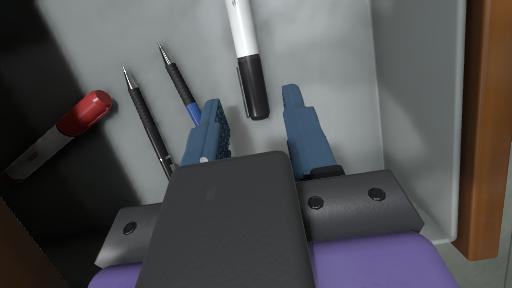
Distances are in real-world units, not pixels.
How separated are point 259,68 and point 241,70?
0.045 feet

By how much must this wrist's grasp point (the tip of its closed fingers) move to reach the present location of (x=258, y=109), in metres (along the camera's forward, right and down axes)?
(0.020, 0.003, -0.003)

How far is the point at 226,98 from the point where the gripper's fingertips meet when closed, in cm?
4.6

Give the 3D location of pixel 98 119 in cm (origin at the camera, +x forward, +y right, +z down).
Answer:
(19.2, -13.5, -2.1)

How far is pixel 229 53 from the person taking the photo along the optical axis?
0.180 m

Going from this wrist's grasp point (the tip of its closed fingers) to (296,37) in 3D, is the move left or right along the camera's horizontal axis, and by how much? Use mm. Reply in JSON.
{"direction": "right", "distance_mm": 33}

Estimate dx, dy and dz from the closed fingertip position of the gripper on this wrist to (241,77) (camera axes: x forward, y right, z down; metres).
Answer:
(0.017, -0.010, -0.027)

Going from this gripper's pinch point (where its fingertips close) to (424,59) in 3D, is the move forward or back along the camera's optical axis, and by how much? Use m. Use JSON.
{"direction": "back", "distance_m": 0.035}

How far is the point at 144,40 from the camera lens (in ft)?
0.587

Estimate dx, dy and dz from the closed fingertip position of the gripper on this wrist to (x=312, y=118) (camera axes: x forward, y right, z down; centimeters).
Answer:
(-4.4, 3.0, 1.1)

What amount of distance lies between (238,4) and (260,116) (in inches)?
3.10

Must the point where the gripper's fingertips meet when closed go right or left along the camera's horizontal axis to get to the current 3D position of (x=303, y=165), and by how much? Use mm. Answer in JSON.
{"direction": "right", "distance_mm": 21}

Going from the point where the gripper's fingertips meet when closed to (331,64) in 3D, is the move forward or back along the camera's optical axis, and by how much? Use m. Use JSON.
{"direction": "forward", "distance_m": 0.023}

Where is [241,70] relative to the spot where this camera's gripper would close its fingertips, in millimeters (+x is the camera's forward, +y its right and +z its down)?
(13, -10, -31)

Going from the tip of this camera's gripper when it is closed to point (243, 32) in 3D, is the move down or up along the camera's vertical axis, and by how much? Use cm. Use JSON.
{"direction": "up", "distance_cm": 5.4}

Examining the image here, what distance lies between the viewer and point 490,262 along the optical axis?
1.160 metres

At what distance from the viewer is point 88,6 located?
0.565ft

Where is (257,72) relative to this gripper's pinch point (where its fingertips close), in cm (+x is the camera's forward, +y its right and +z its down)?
(1.2, 0.2, -2.9)

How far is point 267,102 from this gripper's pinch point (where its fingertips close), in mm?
26
